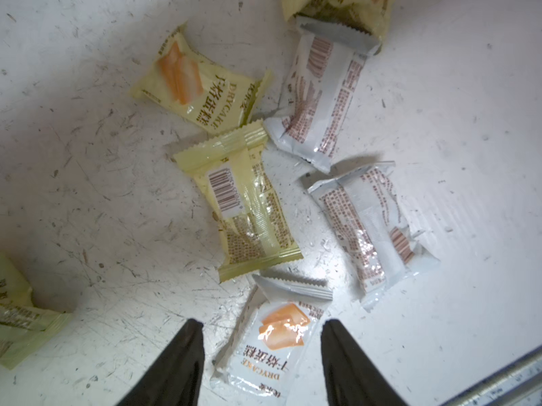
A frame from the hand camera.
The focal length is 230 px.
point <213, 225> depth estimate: 6.1 in.
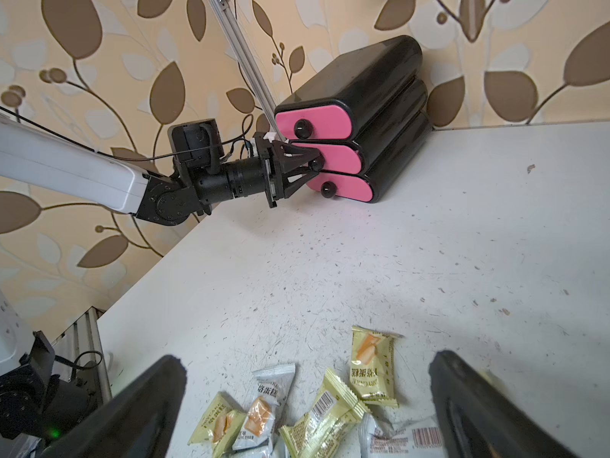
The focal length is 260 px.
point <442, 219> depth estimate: 14.6 in.
